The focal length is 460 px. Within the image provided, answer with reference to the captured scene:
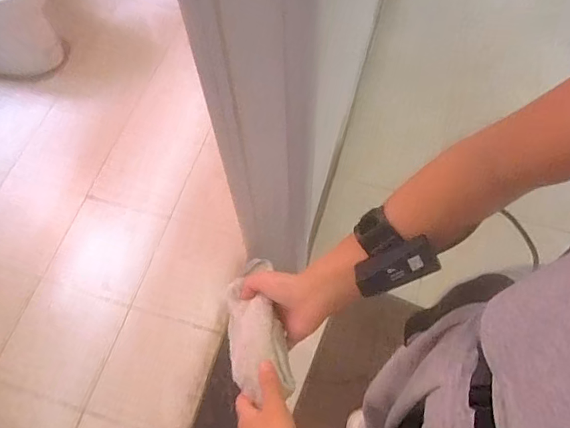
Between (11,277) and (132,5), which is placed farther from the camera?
(132,5)

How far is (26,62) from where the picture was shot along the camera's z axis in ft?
5.797

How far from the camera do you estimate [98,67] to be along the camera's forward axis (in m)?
1.857

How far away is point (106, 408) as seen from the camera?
4.098 feet

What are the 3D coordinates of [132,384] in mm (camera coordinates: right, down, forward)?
(-429, 480, 1281)

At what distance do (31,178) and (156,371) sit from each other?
0.789 meters

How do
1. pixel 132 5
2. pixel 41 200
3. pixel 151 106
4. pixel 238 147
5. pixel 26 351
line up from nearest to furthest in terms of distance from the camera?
pixel 238 147 < pixel 26 351 < pixel 41 200 < pixel 151 106 < pixel 132 5

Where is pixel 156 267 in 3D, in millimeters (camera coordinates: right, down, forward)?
(-405, 169, 1433)

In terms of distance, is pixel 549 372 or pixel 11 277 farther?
pixel 11 277

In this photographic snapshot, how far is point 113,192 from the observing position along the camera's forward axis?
155.4cm

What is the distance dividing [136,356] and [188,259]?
0.323m

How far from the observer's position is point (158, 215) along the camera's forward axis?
4.964ft

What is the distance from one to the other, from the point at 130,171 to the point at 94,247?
299mm

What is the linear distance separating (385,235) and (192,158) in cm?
129.4

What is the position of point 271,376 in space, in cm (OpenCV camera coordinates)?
(-1.3, 16.3, 45.8)

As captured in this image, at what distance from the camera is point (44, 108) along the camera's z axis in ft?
5.403

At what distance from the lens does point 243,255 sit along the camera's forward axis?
56.34 inches

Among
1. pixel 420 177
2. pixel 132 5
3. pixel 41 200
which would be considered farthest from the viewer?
pixel 132 5

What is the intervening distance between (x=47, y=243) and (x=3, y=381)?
1.385 ft

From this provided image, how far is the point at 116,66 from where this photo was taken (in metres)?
1.710

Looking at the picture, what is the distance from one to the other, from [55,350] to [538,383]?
139.4cm

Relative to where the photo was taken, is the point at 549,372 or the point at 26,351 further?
the point at 26,351

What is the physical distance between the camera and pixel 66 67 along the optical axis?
1873 millimetres
